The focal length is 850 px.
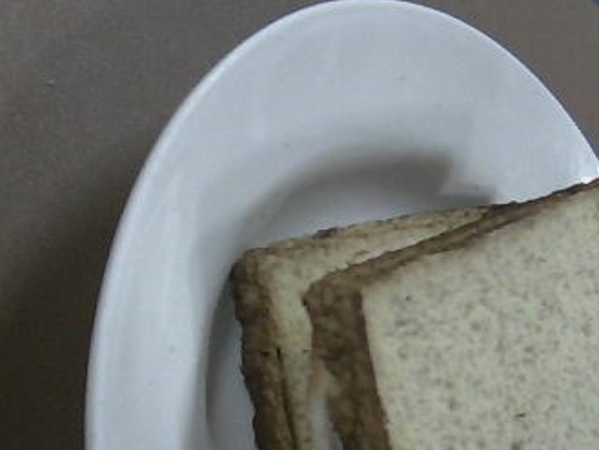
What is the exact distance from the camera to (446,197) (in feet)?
0.836

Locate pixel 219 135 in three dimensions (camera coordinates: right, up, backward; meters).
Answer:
(-0.017, 0.018, -0.179)

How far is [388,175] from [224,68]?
7.3 cm

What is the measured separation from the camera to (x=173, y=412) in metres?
0.161

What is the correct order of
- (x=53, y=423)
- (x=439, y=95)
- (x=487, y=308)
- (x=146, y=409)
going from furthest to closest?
(x=439, y=95) → (x=487, y=308) → (x=53, y=423) → (x=146, y=409)

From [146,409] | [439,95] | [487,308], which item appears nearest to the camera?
[146,409]

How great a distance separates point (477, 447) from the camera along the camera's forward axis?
19.0 cm

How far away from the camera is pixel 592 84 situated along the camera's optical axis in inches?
15.86

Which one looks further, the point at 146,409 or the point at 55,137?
the point at 55,137

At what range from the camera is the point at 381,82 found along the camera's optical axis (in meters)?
0.223

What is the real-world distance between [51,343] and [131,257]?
0.037 meters

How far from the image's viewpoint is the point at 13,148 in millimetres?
184

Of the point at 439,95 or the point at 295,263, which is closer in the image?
the point at 295,263

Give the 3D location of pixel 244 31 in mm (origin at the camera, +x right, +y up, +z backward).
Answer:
(-15, 54, -244)

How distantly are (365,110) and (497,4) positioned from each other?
0.159 metres

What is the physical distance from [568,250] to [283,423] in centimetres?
9.2

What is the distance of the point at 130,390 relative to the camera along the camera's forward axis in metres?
0.151

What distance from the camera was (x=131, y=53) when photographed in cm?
21.4

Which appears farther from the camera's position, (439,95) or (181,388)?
(439,95)

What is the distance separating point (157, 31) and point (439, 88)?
0.078 metres

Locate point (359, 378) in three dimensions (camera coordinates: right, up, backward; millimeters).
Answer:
(13, -32, -175)

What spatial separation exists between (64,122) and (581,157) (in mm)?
176

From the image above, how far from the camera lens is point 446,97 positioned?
0.244 metres
